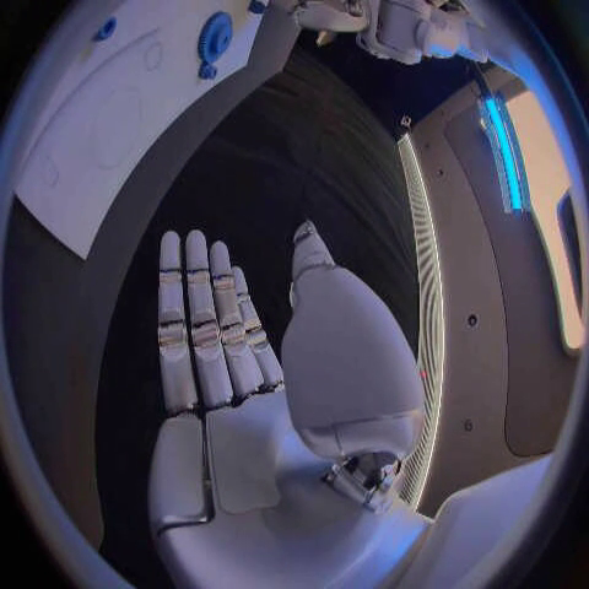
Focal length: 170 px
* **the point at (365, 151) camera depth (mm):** 1094
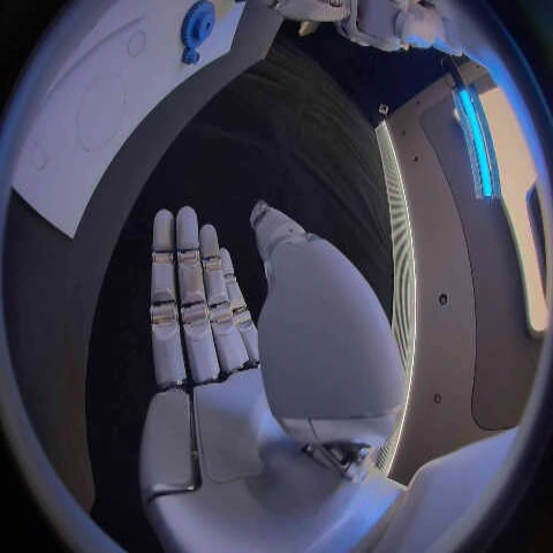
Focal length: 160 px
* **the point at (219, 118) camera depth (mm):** 566
